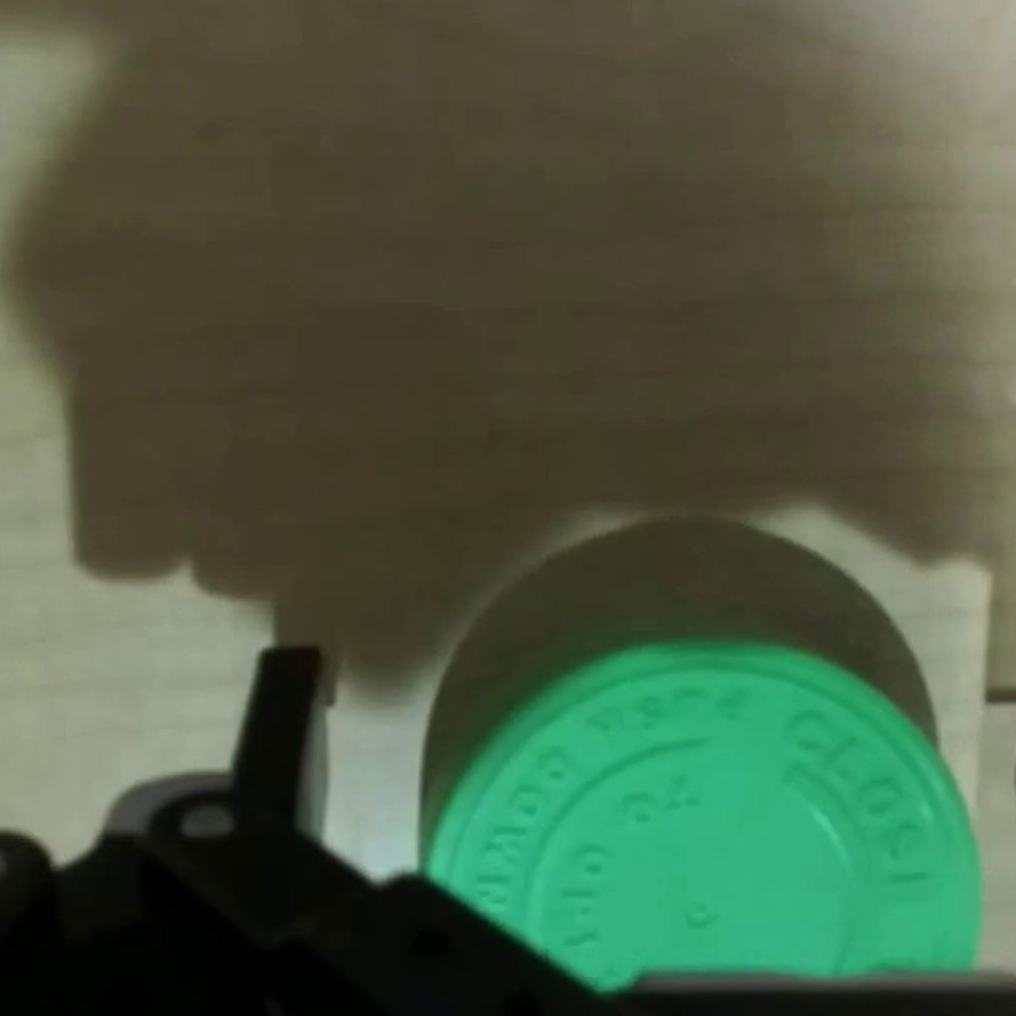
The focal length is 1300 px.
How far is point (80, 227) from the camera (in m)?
0.165
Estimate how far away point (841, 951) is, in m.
0.161
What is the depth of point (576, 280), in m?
0.168
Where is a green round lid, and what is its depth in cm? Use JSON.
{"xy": [703, 820], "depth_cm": 15.8}
